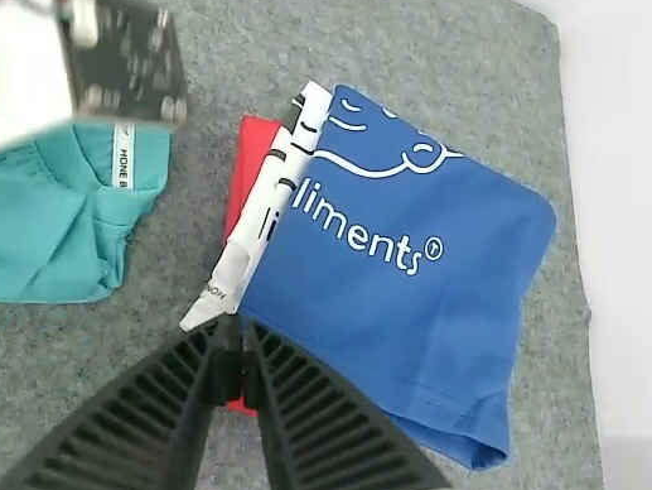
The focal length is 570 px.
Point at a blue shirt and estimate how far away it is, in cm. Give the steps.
Pixel: (413, 248)
Opposite edges: (286, 210), (516, 339)
Size in the image = √((516 - 286)² + (339 - 210)²) = 264 px
Real size ≈ 13.8 cm
Distance from the camera = focal length × real size / size in the image = 570 × 13.8 / 264 = 29.8 cm
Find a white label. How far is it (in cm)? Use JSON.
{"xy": [119, 172], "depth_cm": 27.6}
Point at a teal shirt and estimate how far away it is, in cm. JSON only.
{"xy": [32, 225], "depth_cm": 24.7}
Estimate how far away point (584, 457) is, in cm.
44.8
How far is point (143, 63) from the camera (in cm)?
15.8
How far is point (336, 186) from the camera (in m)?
0.297
